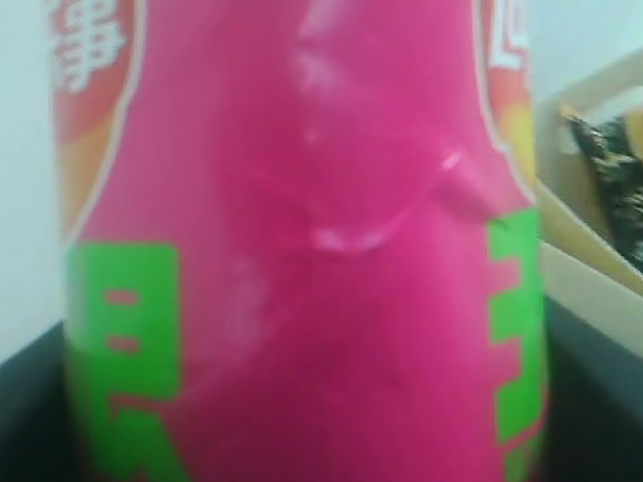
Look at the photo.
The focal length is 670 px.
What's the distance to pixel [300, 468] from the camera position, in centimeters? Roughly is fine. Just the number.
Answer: 7
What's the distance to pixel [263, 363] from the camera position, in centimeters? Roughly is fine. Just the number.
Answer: 7
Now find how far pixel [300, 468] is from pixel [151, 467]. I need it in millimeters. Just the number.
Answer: 16
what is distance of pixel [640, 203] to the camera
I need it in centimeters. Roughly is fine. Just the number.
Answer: 44
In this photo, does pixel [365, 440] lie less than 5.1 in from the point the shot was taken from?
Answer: Yes.
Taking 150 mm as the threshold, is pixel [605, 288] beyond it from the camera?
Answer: Yes.
